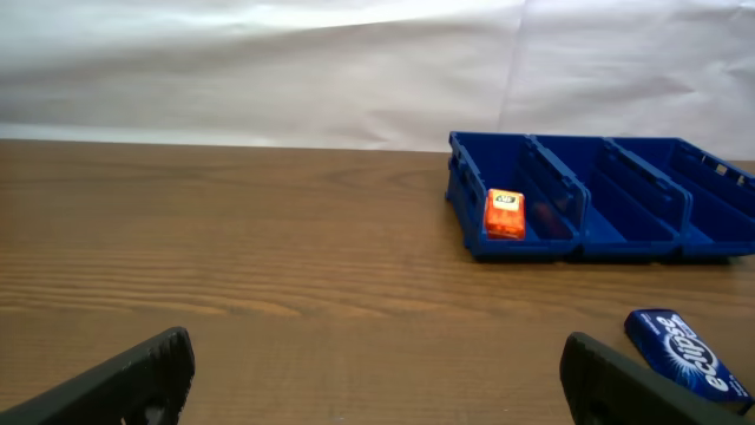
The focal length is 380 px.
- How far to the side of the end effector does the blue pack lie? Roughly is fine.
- 21 cm to the right
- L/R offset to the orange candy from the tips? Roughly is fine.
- 12 cm to the right
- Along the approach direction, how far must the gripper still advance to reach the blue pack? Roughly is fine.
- 14 cm
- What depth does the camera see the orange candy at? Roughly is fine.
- 39 cm
